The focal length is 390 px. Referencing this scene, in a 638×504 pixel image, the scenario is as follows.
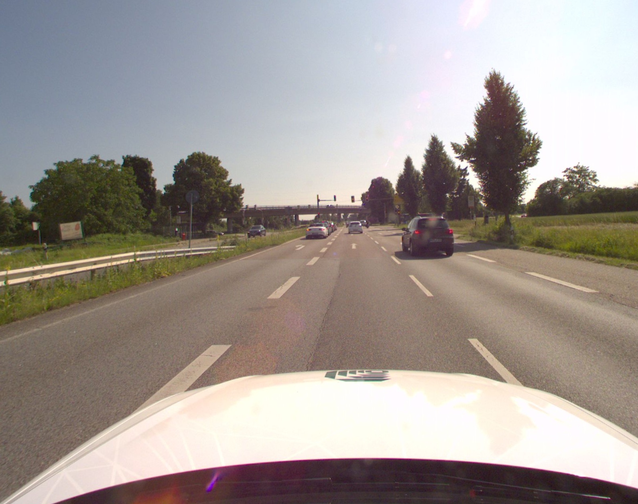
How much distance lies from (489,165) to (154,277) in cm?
2208

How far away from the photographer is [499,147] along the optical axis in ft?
86.3

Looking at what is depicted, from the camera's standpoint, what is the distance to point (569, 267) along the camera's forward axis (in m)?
11.5

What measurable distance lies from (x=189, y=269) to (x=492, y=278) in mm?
10077

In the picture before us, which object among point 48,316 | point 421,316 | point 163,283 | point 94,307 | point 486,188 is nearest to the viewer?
point 421,316

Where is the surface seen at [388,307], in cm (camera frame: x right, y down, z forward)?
(128, 96, 699)

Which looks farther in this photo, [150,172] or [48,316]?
[150,172]

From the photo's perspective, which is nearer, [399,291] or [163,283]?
[399,291]

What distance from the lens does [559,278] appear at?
934cm

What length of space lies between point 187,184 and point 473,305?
6286 centimetres

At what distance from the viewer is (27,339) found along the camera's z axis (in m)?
5.90

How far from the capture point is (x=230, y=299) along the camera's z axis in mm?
8184

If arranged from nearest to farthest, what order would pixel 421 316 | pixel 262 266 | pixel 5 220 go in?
1. pixel 421 316
2. pixel 262 266
3. pixel 5 220

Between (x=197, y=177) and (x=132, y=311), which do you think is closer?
(x=132, y=311)

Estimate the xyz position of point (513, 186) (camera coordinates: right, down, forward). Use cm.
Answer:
(1316, -437, 2495)

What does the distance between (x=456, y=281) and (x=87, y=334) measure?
751 centimetres

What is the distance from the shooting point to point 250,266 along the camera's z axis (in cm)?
1418

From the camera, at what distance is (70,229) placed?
3736 centimetres

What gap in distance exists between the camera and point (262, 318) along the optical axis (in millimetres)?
6466

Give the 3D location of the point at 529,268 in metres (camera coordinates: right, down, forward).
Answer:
(6.40, 0.50, 11.31)

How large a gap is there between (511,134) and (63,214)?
46.7 meters

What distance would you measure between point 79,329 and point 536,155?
83.4ft

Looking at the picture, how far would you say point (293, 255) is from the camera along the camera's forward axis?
61.9ft
